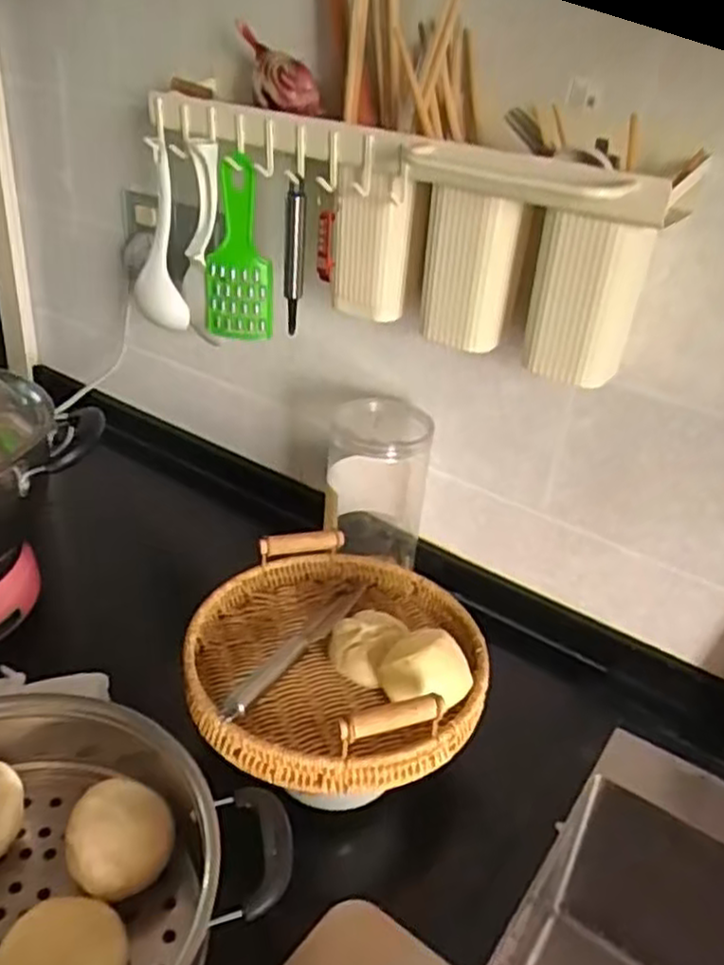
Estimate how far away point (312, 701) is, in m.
0.561
